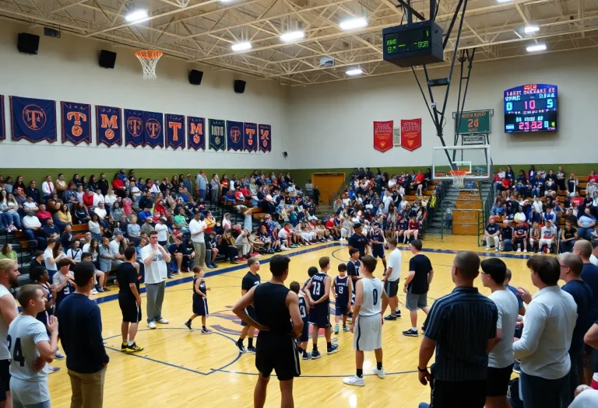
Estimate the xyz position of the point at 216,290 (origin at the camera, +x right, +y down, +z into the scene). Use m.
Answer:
(-2.17, 2.27, 12.49)

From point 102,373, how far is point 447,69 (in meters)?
24.1

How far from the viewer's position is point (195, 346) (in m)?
8.01

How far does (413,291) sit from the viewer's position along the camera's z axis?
8016 millimetres

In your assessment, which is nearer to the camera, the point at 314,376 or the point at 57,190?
the point at 314,376

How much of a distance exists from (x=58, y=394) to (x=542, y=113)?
2257 cm

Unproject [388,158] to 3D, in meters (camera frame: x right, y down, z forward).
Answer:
(5.11, -2.61, 27.06)

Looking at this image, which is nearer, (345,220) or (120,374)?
(120,374)

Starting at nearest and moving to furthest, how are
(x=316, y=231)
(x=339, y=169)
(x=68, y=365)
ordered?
(x=68, y=365), (x=316, y=231), (x=339, y=169)

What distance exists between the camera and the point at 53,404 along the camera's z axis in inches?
228

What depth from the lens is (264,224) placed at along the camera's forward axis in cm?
1955

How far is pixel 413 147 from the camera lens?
26141 millimetres

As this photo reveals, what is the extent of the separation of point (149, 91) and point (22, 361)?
18986 millimetres

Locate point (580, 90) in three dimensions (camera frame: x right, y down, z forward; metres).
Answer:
(12.88, -5.20, 21.81)

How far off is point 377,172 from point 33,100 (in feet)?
56.9

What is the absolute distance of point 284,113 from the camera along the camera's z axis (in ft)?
96.9

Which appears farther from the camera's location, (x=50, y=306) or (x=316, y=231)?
(x=316, y=231)

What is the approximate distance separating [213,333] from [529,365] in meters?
6.16

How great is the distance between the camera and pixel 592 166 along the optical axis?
71.4ft

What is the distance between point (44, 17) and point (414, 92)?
1794cm

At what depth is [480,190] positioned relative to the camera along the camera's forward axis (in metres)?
21.5

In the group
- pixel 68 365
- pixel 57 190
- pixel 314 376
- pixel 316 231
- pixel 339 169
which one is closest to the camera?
pixel 68 365

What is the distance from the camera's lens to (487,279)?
3.88 metres
